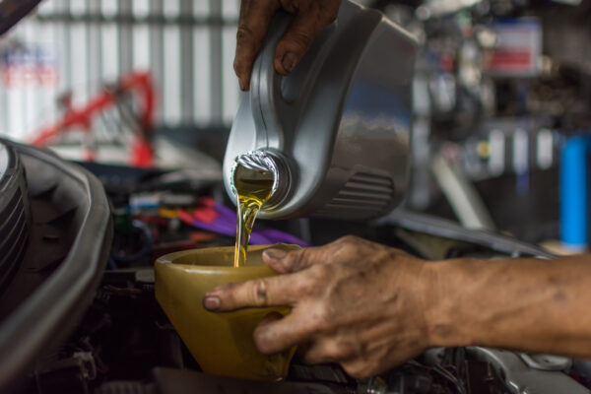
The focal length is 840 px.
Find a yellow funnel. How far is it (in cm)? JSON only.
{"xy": [222, 327], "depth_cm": 55.6}
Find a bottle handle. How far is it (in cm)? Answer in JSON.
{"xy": [269, 88], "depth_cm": 73.0}
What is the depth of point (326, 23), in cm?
77.2
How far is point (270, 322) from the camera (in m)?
0.553
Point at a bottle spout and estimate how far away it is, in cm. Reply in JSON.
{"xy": [266, 165], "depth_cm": 70.7}
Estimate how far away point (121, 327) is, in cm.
64.4
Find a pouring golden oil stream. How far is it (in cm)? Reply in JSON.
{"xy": [249, 202], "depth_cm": 69.7}
